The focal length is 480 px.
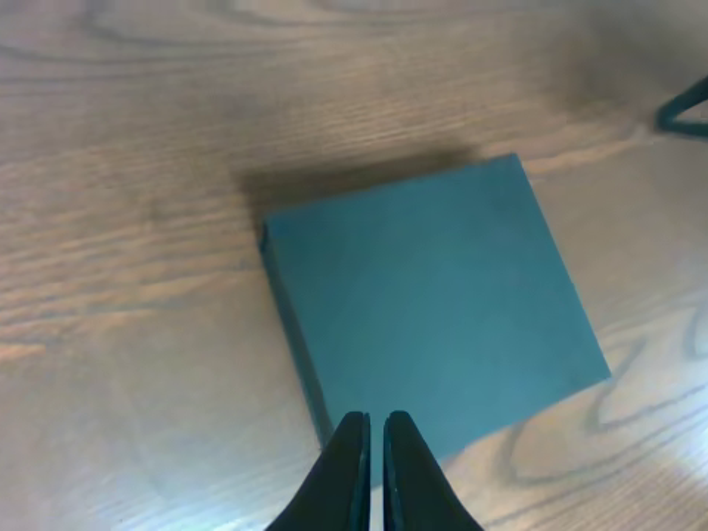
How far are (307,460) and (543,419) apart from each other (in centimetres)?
20.5

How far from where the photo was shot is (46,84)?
381 millimetres

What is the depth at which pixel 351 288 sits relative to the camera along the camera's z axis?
0.31 meters

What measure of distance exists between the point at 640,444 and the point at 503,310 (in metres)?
0.23

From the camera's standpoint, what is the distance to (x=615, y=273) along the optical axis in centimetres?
46.1

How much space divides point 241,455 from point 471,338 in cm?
18.4

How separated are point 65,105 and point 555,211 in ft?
1.43

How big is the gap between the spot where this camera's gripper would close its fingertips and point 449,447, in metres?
0.22

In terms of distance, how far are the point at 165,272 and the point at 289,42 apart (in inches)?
9.34

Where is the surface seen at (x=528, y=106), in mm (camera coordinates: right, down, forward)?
(181, -164, 487)

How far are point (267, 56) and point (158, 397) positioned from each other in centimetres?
30.0

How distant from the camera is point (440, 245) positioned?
0.33 meters

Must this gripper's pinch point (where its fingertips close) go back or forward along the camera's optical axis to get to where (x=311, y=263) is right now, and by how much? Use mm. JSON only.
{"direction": "forward", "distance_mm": 213}

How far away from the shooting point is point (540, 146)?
18.79 inches

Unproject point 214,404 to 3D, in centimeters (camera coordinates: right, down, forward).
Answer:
(-10.1, 10.1, 35.2)

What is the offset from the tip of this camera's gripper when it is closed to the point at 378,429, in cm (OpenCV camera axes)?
(1.2, 6.6, 19.6)

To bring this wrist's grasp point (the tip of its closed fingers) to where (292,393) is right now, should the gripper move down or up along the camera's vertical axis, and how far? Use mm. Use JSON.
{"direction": "down", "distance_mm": 63}

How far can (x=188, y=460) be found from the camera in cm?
33.9

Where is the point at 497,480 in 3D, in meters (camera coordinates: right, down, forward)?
(0.118, 0.176, 0.385)

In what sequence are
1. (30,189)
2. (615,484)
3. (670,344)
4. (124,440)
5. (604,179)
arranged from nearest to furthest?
(124,440) < (30,189) < (615,484) < (670,344) < (604,179)

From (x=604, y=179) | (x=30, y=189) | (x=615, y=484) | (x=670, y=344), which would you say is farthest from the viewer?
(x=604, y=179)

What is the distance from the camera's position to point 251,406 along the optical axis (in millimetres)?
357

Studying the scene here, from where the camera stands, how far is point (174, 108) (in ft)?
1.31

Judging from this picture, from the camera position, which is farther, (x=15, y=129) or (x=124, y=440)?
(x=15, y=129)

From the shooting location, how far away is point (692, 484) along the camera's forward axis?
42.4cm

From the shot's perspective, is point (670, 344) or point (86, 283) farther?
point (670, 344)
